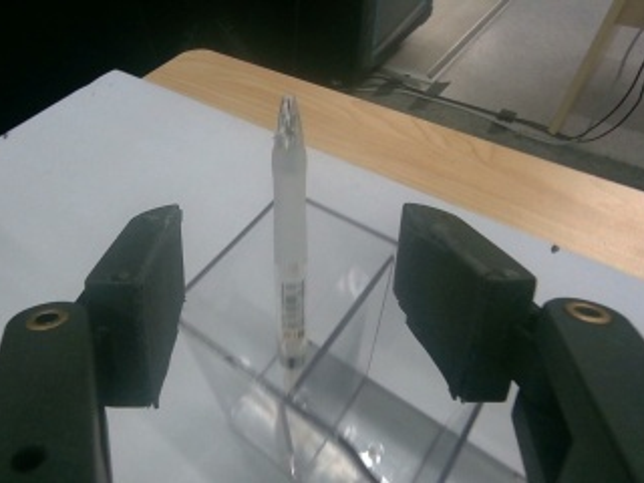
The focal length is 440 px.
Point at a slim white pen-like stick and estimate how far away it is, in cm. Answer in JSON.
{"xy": [290, 153], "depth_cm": 13.9}
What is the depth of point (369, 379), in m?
0.21
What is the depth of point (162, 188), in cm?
31.3
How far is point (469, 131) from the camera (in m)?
1.36
